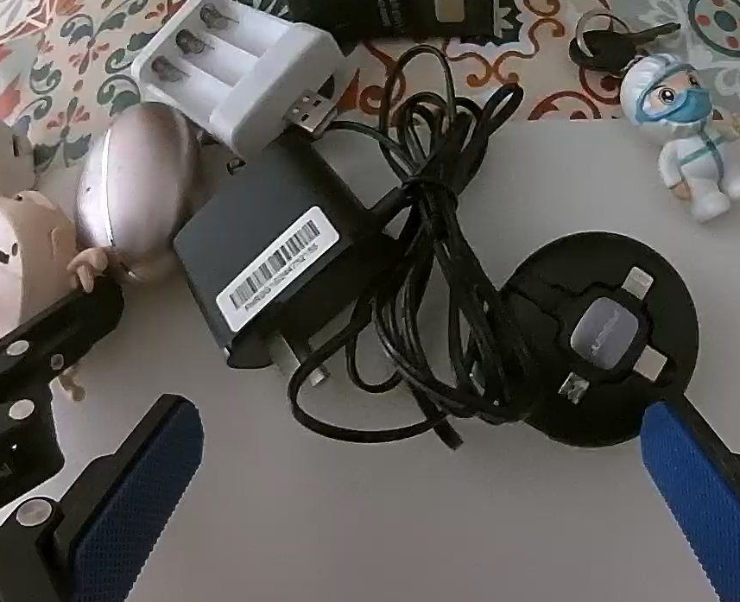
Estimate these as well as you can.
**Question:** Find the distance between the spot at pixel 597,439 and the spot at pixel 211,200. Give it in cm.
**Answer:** 11.9 cm

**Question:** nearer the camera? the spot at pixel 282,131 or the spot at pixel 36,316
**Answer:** The spot at pixel 36,316

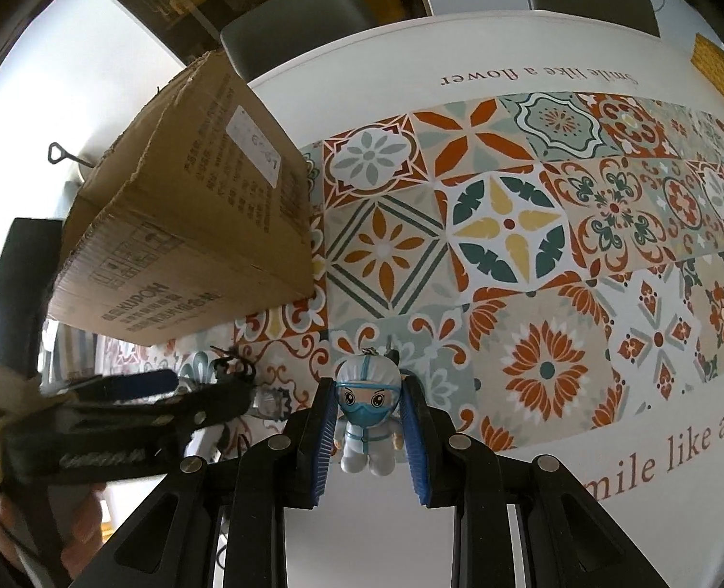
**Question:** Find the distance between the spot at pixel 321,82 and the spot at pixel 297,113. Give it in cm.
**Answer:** 7.1 cm

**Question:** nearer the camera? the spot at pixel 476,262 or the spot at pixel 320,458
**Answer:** The spot at pixel 320,458

